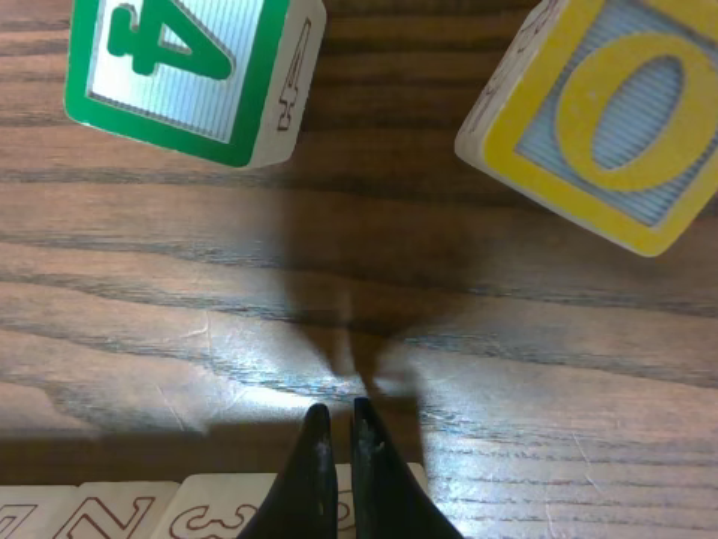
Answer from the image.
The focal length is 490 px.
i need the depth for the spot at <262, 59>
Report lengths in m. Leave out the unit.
0.066
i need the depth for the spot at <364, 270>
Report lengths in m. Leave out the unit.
0.103
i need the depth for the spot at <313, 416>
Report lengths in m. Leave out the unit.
0.087
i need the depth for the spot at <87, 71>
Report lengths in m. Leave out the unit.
0.067
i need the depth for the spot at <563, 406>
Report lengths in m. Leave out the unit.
0.108
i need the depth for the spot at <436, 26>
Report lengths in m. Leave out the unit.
0.090
